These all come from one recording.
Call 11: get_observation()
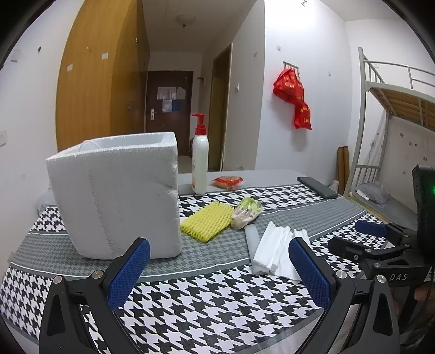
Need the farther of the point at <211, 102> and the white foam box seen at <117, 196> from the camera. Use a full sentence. Out of the point at <211, 102> and the white foam box seen at <117, 196>, the one further from the camera is the point at <211, 102>.
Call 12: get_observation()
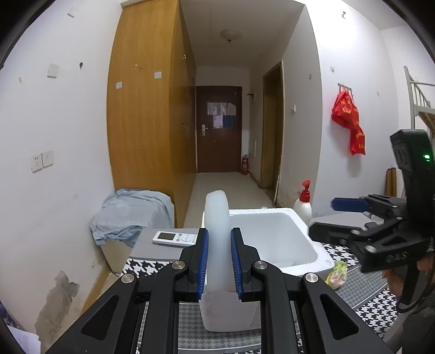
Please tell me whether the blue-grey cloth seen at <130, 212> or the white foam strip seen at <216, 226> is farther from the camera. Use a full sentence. When the blue-grey cloth seen at <130, 212> and the white foam strip seen at <216, 226> are compared by camera distance, the farther is the blue-grey cloth.
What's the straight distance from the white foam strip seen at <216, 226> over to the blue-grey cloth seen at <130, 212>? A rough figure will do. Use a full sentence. The Euclidean distance from the white foam strip seen at <216, 226> to the blue-grey cloth seen at <130, 212> measures 115 centimetres.
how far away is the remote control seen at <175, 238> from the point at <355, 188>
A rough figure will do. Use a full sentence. The point at <355, 188> and the remote control seen at <175, 238> sit about 186 centimetres from each other.
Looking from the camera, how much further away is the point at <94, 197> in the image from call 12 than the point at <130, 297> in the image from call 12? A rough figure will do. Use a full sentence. Measured from the camera, the point at <94, 197> in the image from call 12 sits behind the point at <130, 297> in the image from call 12 by 98 centimetres.
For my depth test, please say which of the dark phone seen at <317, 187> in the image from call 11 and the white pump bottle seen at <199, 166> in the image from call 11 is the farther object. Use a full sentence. Between the dark phone seen at <317, 187> in the image from call 11 and the white pump bottle seen at <199, 166> in the image from call 11, the greater distance from the camera belongs to the dark phone.
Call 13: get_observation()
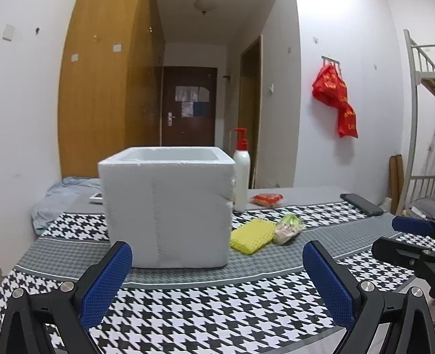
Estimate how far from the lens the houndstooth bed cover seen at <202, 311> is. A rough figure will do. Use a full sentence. The depth of the houndstooth bed cover seen at <202, 311> is 21 centimetres.
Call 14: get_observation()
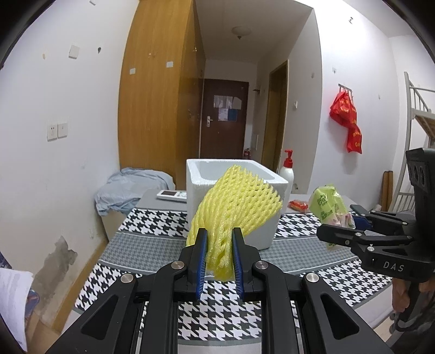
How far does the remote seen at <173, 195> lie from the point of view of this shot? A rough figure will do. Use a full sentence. The remote seen at <173, 195> is at a depth of 55 centimetres.
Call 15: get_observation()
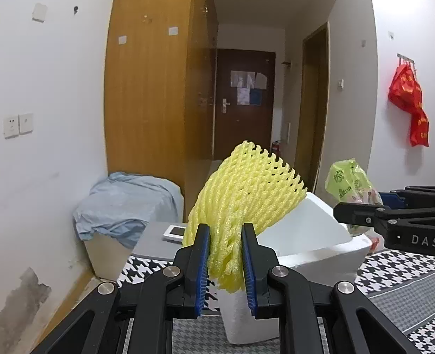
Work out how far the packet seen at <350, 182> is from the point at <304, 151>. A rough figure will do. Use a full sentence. Measured point to point, the packet seen at <350, 182> and the point at <304, 151> are 282 centimetres apart.
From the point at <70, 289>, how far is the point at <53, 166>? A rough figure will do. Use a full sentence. Measured in 3D, the distance from the point at <70, 289> to the point at <53, 166> is 71 centimetres.
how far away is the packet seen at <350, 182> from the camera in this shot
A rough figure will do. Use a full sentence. Measured from the camera, the packet seen at <350, 182> is 18 centimetres away.
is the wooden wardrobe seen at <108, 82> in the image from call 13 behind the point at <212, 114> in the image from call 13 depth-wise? No.
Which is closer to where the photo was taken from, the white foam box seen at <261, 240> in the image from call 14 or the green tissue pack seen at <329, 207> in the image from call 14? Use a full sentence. Between the white foam box seen at <261, 240> in the image from call 14 and the green tissue pack seen at <329, 207> in the image from call 14, the one closer to the camera is the green tissue pack.
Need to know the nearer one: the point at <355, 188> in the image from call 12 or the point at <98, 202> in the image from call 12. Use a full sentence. The nearer to the camera, of the point at <355, 188> in the image from call 12 and the point at <98, 202> in the image from call 12, is the point at <98, 202> in the image from call 12.
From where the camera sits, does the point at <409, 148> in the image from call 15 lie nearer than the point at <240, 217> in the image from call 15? No.
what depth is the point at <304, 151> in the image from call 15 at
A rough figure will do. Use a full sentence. The point at <304, 151> in the image from call 15 lies at roughly 277 centimetres from the camera.
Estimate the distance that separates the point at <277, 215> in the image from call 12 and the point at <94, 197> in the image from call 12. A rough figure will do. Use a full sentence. The direct distance between the point at <277, 215> in the image from call 12 and the point at <94, 197> in the image from call 12 works out to 129 centimetres.
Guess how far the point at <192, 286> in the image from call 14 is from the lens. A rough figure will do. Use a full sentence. From where the picture was taken, the point at <192, 286> in the image from call 14 is about 7 centimetres away.
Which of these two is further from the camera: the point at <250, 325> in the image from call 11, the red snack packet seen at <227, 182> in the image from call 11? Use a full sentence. Comparing how far the point at <250, 325> in the image from call 11 and the red snack packet seen at <227, 182> in the image from call 11 are from the camera, the farther is the red snack packet seen at <227, 182> in the image from call 11.
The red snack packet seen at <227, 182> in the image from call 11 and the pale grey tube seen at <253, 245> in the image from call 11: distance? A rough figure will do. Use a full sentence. The red snack packet seen at <227, 182> in the image from call 11 and the pale grey tube seen at <253, 245> in the image from call 11 sit about 24 centimetres from each other.
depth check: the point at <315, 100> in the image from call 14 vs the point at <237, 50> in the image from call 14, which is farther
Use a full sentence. Checking the point at <315, 100> in the image from call 14 against the point at <237, 50> in the image from call 14, the farther from the camera turns out to be the point at <237, 50> in the image from call 14.
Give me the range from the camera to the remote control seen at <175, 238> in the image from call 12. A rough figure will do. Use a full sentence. Along the camera's viewing axis, the remote control seen at <175, 238> in the image from call 12 is 46 centimetres out.
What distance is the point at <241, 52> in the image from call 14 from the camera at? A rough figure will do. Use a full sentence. The estimated depth of the point at <241, 52> in the image from call 14 from the camera is 257 centimetres.
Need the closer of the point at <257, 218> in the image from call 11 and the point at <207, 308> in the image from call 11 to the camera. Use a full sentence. Of the two, the point at <257, 218> in the image from call 11 and the point at <207, 308> in the image from call 11, the one nearest the camera is the point at <207, 308> in the image from call 11.
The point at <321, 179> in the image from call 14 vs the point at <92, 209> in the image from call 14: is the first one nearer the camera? No.
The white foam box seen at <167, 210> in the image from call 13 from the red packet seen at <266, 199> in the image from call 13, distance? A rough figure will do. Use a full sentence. The estimated distance from the red packet seen at <266, 199> in the image from call 13 to the white foam box seen at <167, 210> in the image from call 13 is 34 centimetres.
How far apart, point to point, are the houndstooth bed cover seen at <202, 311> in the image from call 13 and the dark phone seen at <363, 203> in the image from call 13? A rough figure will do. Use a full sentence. The houndstooth bed cover seen at <202, 311> in the image from call 13 and the dark phone seen at <363, 203> in the image from call 13 sit about 57 centimetres from each other.
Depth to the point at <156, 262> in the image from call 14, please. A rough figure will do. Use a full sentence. The estimated depth of the point at <156, 262> in the image from call 14 from the camera is 29 centimetres.
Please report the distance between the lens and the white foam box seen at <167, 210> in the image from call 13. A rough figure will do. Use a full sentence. The distance between the camera and the white foam box seen at <167, 210> in the image from call 13 comes out to 26 centimetres.
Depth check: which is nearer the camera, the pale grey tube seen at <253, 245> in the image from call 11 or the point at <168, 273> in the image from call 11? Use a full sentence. Of the pale grey tube seen at <253, 245> in the image from call 11 and the point at <168, 273> in the image from call 11, nearest the camera position is the point at <168, 273> in the image from call 11.
